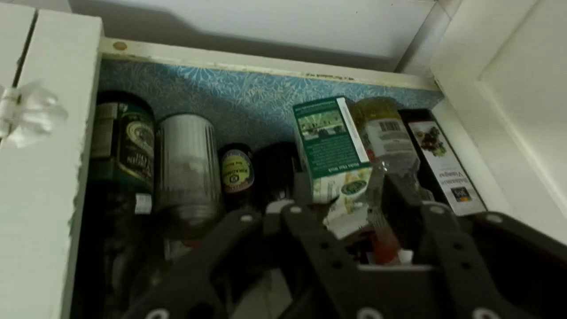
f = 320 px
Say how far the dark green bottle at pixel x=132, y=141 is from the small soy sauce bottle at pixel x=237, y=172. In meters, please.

0.148 m

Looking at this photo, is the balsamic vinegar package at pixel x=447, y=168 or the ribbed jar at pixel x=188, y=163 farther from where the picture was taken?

The balsamic vinegar package

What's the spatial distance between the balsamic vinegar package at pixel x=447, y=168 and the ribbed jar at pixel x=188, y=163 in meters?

0.317 m

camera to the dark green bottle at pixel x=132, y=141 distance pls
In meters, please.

0.305 m

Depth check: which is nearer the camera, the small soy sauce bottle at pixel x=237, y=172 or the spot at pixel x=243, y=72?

The spot at pixel x=243, y=72

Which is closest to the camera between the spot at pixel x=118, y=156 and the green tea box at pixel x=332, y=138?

The spot at pixel x=118, y=156

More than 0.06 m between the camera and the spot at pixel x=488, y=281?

Yes

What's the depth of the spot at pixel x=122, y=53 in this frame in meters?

0.301 m

